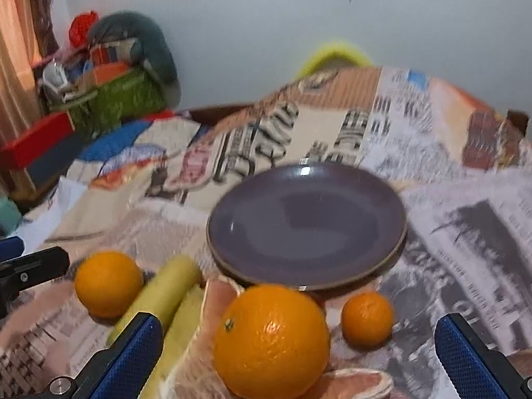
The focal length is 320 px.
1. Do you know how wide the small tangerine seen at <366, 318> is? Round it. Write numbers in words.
four centimetres
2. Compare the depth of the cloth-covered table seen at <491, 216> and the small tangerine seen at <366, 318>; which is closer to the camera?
the small tangerine
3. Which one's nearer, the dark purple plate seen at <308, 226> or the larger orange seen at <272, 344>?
the larger orange
